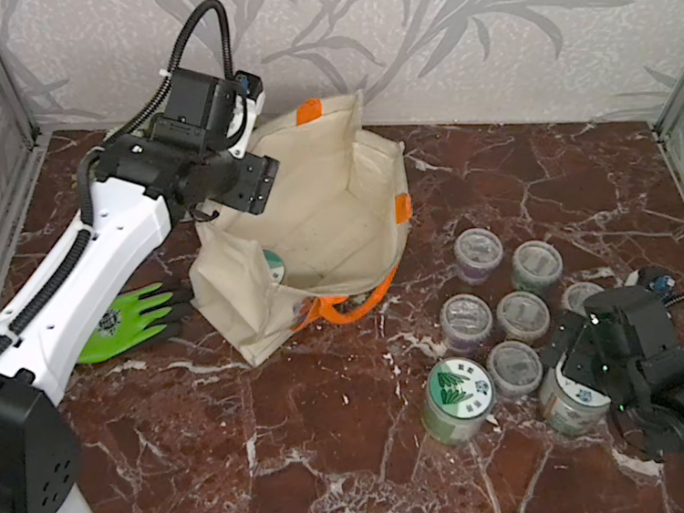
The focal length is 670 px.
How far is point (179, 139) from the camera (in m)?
0.627
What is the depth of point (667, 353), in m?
0.592
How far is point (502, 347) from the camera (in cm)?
89.3
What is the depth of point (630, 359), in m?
0.606
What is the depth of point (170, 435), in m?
0.879
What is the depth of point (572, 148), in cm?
120.8
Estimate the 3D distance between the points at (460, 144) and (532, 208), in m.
0.181
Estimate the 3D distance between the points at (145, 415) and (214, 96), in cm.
48.4
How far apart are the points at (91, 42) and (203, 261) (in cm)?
49.0
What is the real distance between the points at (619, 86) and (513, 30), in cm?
25.0
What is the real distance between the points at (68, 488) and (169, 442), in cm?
38.7
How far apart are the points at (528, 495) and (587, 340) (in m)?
0.250
